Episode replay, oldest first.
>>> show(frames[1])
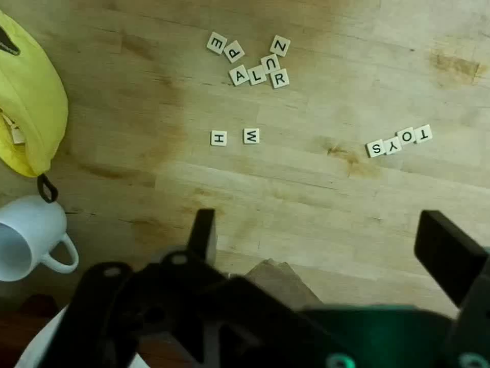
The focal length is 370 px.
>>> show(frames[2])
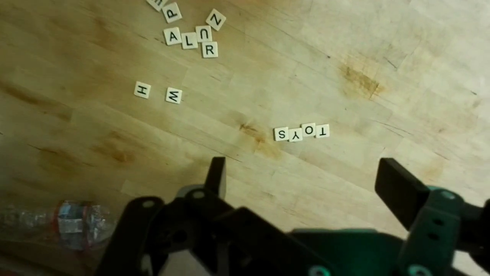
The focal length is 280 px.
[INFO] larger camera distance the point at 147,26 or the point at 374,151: the point at 374,151
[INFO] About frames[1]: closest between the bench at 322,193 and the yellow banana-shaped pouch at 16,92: the yellow banana-shaped pouch
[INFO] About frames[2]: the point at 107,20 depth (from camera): 34 cm
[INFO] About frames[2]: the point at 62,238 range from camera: 42 cm
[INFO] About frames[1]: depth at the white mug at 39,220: 47 cm
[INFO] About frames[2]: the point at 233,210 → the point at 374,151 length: 36 cm
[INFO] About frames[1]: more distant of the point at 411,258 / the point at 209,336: the point at 411,258
